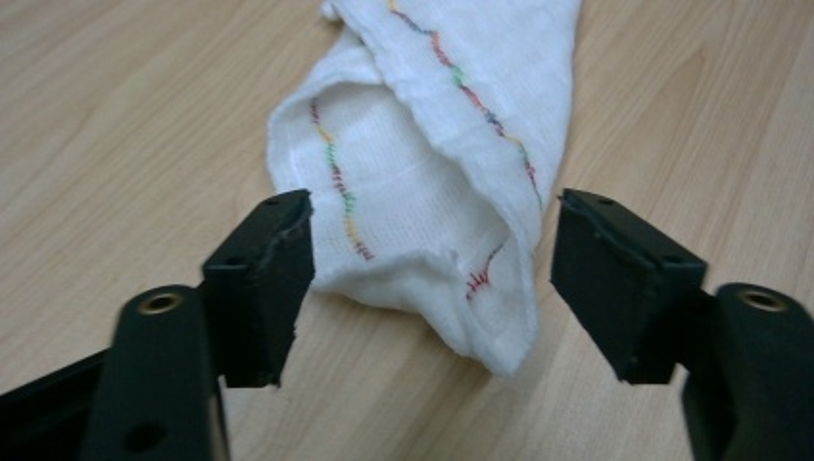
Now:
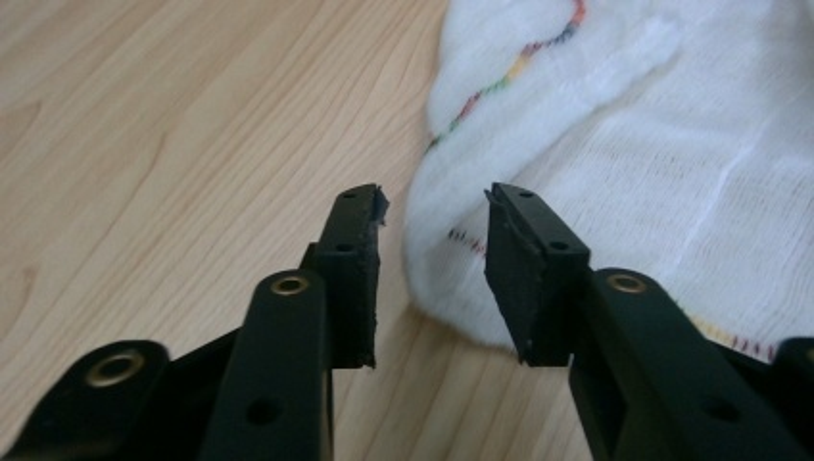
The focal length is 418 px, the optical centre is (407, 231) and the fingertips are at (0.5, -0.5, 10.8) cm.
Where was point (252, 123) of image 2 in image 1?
[164, 101]
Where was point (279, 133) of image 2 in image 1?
[184, 108]
